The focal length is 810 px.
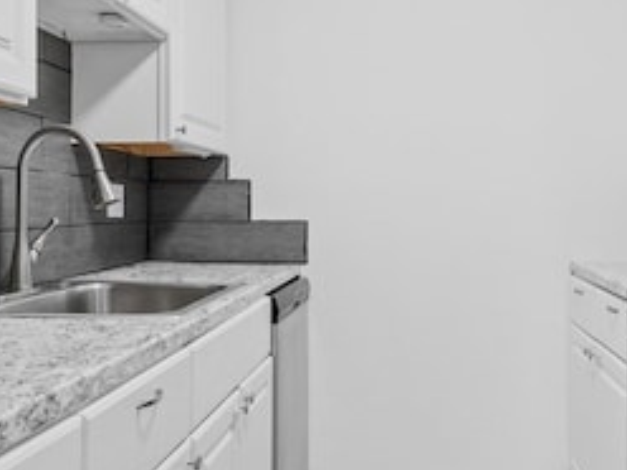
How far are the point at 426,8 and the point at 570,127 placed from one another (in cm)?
75

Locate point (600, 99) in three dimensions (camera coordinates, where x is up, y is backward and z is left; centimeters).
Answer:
(54, -314, -115)

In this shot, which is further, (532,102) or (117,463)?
(532,102)

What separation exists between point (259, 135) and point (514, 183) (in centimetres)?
104

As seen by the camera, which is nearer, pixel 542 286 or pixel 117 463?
pixel 117 463

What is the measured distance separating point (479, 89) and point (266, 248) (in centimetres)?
106

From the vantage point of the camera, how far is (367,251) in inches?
128

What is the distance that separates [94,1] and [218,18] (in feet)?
3.54

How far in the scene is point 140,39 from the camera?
2426 mm

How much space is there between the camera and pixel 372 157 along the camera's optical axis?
324 cm

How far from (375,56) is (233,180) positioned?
76 centimetres

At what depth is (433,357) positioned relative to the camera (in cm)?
323

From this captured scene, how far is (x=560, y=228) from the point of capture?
10.4 feet

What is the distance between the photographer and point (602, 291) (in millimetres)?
2545

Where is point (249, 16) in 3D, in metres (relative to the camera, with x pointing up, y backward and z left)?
(0.88, -3.24, 0.25)

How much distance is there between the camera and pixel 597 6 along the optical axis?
313 centimetres

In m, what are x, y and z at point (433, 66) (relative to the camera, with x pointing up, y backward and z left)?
(0.68, -3.20, -0.49)

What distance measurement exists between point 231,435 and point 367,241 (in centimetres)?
139

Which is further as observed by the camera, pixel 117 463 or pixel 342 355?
pixel 342 355

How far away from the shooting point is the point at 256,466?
7.63 feet

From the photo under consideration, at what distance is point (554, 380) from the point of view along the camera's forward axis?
125 inches
